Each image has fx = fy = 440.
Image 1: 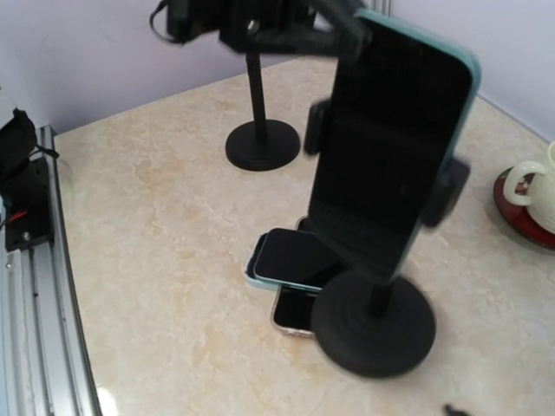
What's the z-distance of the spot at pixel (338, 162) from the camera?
244 mm

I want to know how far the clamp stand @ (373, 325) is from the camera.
379 mm

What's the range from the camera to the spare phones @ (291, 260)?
468 mm

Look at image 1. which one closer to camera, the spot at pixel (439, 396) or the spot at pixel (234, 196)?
The spot at pixel (439, 396)

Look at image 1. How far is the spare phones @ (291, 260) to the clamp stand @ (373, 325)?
123 mm

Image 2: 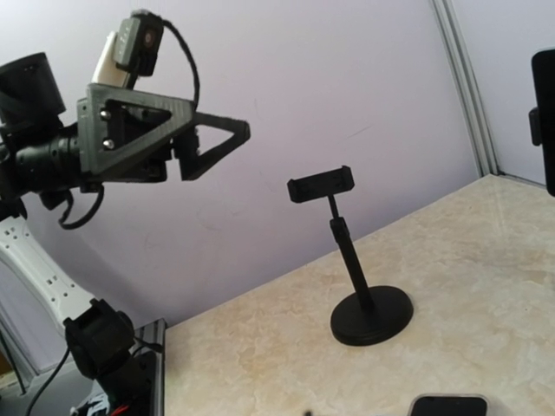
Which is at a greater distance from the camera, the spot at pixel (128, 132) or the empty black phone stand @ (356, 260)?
The empty black phone stand @ (356, 260)

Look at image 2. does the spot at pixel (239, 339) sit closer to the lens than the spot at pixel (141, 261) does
Yes

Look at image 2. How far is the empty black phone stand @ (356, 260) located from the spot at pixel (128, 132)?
324 mm

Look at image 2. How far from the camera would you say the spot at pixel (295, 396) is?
496 mm

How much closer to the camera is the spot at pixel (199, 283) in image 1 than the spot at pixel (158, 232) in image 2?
290 mm

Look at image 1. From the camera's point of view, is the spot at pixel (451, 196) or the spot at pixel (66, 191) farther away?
The spot at pixel (66, 191)

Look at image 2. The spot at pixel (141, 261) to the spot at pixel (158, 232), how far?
64 mm

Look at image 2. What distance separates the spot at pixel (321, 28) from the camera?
761 mm

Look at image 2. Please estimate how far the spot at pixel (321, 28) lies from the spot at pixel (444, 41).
258 mm

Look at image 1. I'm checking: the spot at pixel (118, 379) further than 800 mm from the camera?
No

